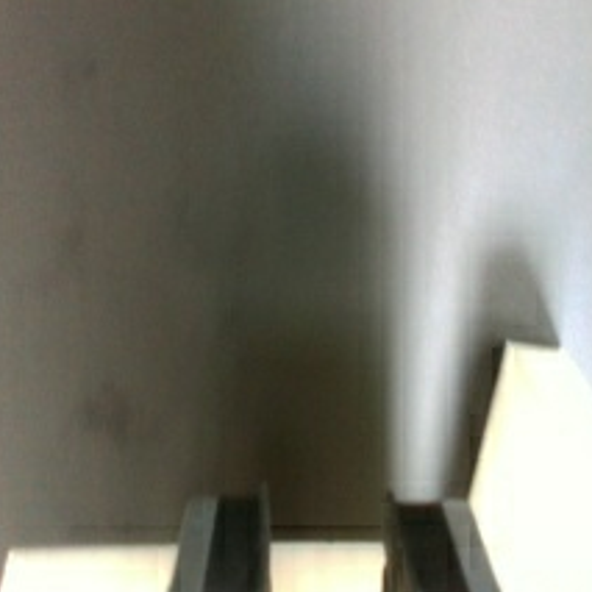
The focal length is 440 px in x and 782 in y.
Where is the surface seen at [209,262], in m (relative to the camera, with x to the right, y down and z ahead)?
(-0.025, -0.005, 0.126)

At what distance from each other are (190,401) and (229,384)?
1.3 centimetres

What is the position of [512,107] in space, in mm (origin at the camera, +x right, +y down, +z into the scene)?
(60, -29, 122)

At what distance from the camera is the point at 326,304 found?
0.133 meters

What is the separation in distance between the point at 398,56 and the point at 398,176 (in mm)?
19

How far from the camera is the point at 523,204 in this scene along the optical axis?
0.427ft

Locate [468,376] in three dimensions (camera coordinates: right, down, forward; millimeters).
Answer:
(57, 15, 145)

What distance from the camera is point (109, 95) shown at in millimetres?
112

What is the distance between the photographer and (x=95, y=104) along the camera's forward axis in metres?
0.112

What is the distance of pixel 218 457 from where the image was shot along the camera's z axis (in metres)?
0.145

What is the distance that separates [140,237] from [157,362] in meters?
0.023

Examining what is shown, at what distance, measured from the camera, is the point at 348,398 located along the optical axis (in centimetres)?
14.3

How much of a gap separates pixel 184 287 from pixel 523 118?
0.327ft

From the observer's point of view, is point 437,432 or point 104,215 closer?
point 104,215

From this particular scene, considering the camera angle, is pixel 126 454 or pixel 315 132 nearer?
pixel 315 132

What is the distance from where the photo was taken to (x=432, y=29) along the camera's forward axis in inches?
4.49

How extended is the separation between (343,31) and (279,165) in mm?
26

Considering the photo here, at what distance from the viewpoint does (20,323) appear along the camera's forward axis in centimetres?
12.7

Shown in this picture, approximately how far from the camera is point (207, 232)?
0.124 meters

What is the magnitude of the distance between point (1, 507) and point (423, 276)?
0.464ft

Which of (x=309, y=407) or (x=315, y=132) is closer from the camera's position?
(x=315, y=132)
